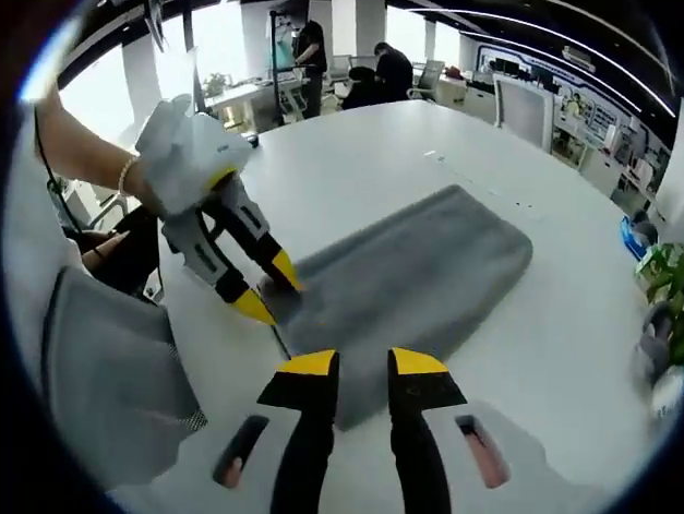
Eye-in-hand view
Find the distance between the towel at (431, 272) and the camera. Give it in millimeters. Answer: 255 millimeters.
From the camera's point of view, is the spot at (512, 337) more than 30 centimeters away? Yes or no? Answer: No.
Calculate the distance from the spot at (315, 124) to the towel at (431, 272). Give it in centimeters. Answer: 60.6 centimeters.
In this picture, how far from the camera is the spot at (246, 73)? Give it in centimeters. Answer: 255.6 centimeters.
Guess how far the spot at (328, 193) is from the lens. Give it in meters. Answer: 0.373 meters.
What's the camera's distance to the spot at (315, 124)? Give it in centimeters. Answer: 63.6 centimeters.
